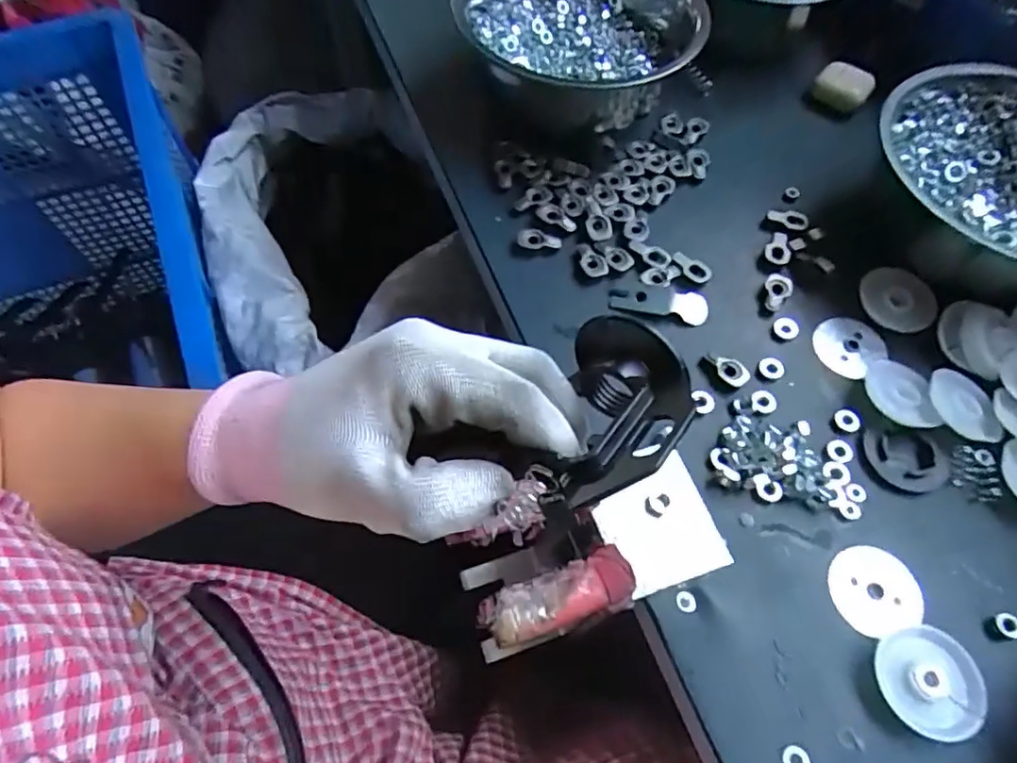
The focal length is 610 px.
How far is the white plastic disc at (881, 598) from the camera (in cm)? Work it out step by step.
Endpoints: (828, 593), (922, 593)
True size: about 5.0 cm
Size in pixels = 922 - 828 = 94 px
Depth = focal length * true size / size in pixels = 610 * 5.0 / 94 = 32.4 cm
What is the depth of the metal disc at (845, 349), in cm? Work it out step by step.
Endpoints: (819, 324), (864, 377)
True size: about 4.6 cm
Size in pixels = sqrt((864 - 819)^2 + (377 - 324)^2) = 70 px
Depth = focal length * true size / size in pixels = 610 * 4.6 / 70 = 40.1 cm
